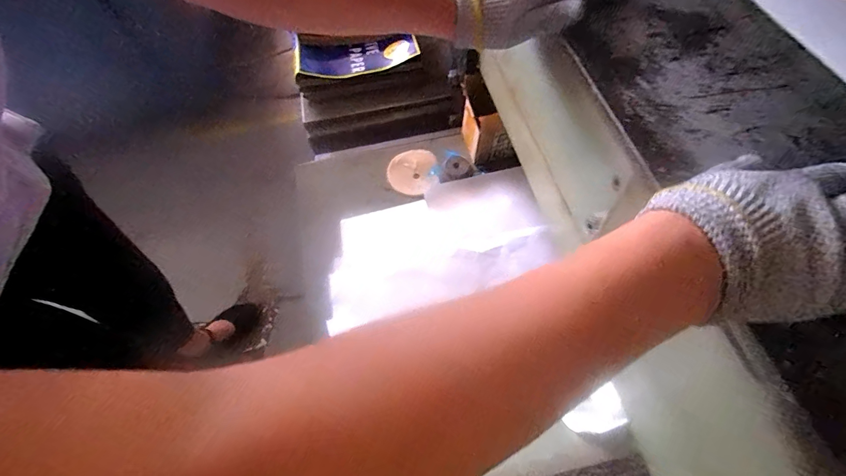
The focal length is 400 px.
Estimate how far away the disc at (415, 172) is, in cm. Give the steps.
Endpoints: (386, 177), (438, 177)
True size ≈ 10.4 cm
Size in pixels = 438 - 386 = 52 px
Depth = focal length × true size / size in pixels = 400 × 10.4 / 52 = 80.0 cm
